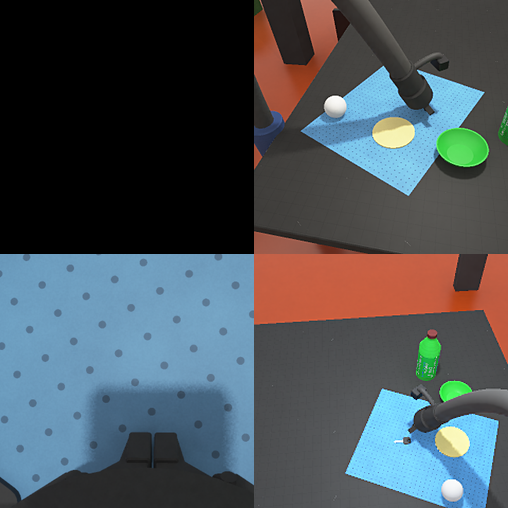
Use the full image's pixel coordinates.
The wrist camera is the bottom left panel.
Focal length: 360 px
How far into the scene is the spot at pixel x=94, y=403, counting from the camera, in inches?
5.1
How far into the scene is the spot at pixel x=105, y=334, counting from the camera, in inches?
5.1
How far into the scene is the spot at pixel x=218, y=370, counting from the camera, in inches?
4.9
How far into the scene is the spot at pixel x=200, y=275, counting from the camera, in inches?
4.9
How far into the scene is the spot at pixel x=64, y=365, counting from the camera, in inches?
5.2
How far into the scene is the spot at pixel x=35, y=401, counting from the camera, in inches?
5.2
